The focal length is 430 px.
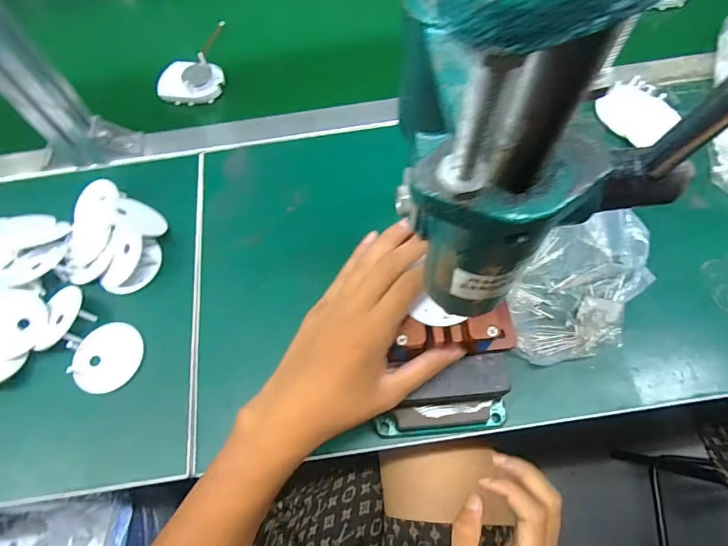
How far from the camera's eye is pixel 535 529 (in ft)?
1.000

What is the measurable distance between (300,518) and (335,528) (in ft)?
0.189

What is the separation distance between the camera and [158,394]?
40.5 cm

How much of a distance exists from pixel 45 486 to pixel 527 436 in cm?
92.1

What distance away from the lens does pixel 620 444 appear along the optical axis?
3.115ft

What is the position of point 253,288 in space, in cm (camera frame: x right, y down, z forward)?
(-11.4, 1.6, 44.5)

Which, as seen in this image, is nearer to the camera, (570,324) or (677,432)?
(570,324)

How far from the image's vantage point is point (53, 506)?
21.00 inches

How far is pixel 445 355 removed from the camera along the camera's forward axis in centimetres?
31.2

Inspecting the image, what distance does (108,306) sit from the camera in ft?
1.386

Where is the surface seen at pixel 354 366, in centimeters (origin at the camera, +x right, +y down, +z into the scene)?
(-0.6, 6.1, 28.5)

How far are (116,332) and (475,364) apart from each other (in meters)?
0.328

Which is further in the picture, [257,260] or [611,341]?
[257,260]

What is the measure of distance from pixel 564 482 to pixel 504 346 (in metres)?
0.838

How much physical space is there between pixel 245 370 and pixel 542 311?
0.287 metres

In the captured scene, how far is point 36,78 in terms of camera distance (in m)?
0.403

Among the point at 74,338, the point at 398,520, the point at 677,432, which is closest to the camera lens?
the point at 74,338

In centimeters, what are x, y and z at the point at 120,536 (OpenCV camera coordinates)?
(-27.4, 29.6, 48.7)

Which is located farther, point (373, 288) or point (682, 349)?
point (682, 349)

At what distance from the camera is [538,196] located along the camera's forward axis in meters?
0.142

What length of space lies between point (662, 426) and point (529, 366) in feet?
2.557

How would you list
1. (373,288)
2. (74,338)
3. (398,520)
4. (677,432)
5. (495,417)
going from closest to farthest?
(373,288) < (495,417) < (74,338) < (398,520) < (677,432)

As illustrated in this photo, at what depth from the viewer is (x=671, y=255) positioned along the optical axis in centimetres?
41.5
